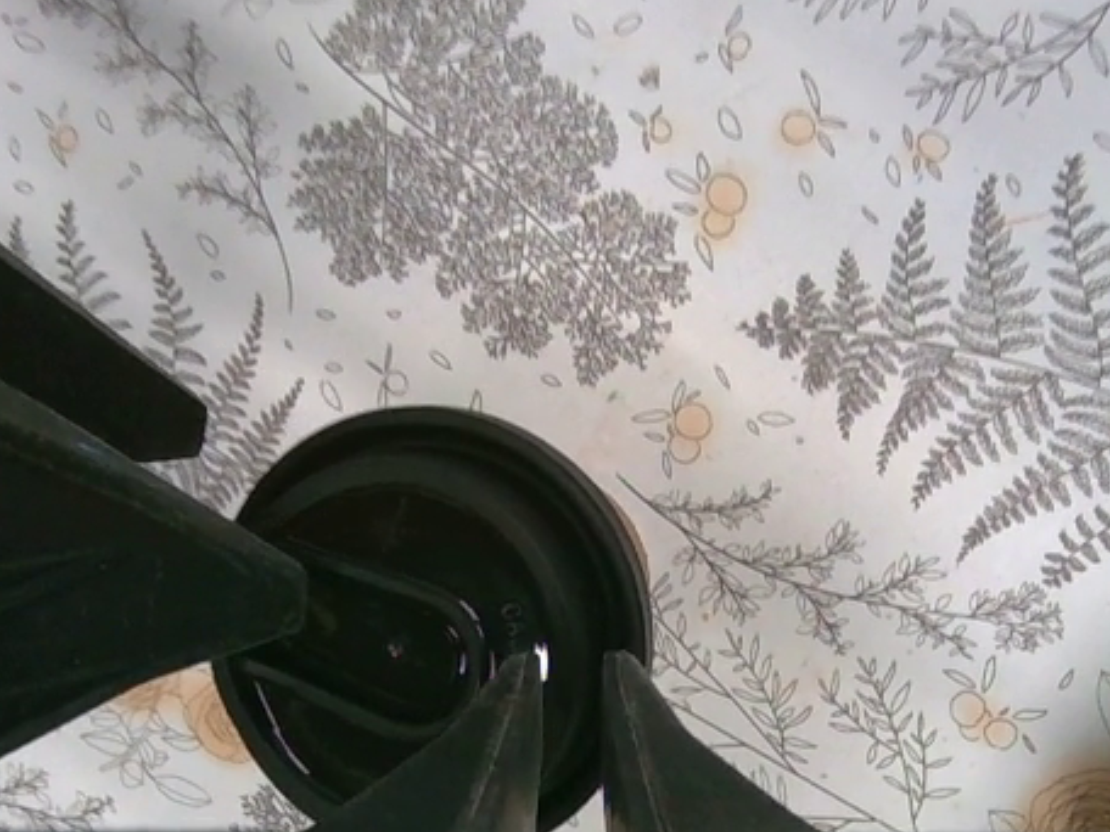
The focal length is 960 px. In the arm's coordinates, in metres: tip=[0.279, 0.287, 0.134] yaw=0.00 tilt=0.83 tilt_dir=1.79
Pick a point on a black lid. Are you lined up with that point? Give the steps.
Black lid: at (456, 548)
Where the gripper would land if lowered vertically: (583, 664)
Error right in the picture ≈ -0.023 m
Error up in the picture ≈ 0.019 m
Picture right, in the arm's axes = (cos(yaw), sin(yaw)) = (cos(0.00), sin(0.00)) = (1.000, 0.000)
Picture up, in the arm's axes = (-sin(yaw), cos(yaw)) = (0.000, 1.000)
Move = error right · picture right + error up · picture up = -0.023 · (1.000, 0.000) + 0.019 · (0.000, 1.000) = (-0.023, 0.019) m
Target = tip + move = (0.279, 0.287) + (-0.023, 0.019) = (0.256, 0.306) m
Distance to move = √((-0.023)² + 0.019²) = 0.030 m
Lined up (within 0.02 m)? 0.030 ≥ 0.02, so no
